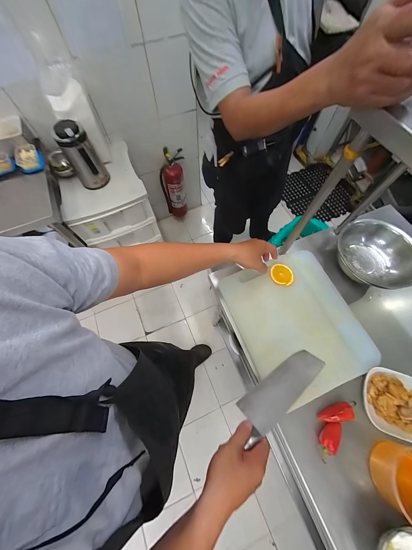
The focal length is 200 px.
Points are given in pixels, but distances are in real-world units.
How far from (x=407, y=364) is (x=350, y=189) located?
5.838 feet

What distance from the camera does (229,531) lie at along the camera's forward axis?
1.057 m

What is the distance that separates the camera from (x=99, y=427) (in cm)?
22.6

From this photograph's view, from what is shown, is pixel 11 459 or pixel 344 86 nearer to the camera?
pixel 11 459

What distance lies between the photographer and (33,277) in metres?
0.211

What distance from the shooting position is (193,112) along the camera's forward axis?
3.889 feet

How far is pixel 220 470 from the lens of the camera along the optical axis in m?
0.341

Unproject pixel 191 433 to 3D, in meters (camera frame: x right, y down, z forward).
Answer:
(-0.084, 0.923, 1.187)

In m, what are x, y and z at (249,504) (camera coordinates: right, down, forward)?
(0.236, 1.230, 1.093)

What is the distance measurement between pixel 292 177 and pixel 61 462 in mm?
2357

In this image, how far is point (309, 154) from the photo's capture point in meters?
2.011

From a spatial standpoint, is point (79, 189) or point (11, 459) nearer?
point (11, 459)

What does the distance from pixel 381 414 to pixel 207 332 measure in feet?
3.353

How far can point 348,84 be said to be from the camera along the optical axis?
0.296 m

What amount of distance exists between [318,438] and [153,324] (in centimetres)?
116.8

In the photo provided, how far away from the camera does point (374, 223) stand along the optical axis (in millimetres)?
651

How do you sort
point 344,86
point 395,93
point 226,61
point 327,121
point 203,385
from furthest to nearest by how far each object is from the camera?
point 327,121
point 203,385
point 226,61
point 344,86
point 395,93

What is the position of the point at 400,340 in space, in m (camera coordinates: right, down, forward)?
(0.710, 0.238, 0.741)

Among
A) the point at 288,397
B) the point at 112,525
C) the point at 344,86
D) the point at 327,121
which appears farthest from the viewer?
the point at 327,121

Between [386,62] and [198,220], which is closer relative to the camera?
[386,62]

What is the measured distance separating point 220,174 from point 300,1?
0.471 meters

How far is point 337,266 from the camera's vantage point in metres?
0.714

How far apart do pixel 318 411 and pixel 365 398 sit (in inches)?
4.96
